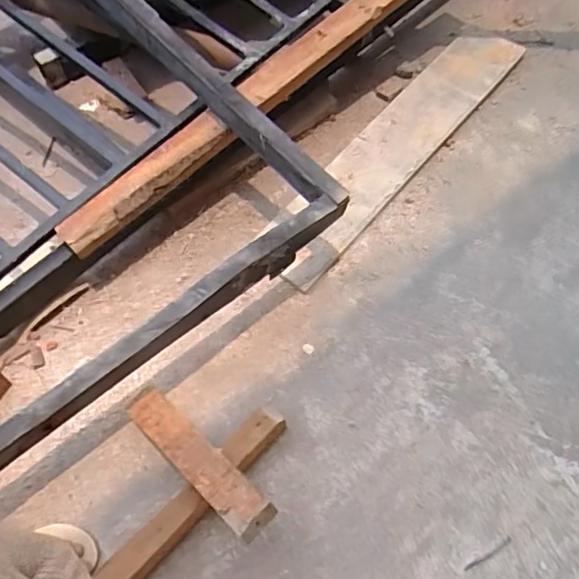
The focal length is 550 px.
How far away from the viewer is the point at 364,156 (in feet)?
3.475

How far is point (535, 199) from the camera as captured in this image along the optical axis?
1.020 meters

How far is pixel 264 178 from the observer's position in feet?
3.452

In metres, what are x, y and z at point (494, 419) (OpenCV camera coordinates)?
(0.306, 0.194, 0.816)

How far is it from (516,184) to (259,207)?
19.25 inches

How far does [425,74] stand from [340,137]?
0.243m

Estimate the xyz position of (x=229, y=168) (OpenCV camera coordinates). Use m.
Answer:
(-0.114, -0.230, 1.038)

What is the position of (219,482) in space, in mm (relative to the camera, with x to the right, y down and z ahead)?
(-87, 240, 680)

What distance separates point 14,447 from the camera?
68.2cm

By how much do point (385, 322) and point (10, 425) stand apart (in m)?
0.561

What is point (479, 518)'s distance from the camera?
0.753m

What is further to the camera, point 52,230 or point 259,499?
point 52,230

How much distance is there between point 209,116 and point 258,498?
0.625 metres

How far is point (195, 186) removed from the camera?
1.024 metres

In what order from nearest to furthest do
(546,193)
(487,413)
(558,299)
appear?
1. (487,413)
2. (558,299)
3. (546,193)

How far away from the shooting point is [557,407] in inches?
32.59

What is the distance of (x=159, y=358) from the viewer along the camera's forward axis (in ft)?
2.884

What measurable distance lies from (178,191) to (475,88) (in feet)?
2.094

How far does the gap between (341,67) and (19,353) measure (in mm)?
853

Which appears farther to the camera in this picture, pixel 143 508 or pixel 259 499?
pixel 143 508

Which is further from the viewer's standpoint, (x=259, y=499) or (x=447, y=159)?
(x=447, y=159)

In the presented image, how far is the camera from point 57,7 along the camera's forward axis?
1.159 metres

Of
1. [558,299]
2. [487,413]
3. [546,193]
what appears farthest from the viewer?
[546,193]
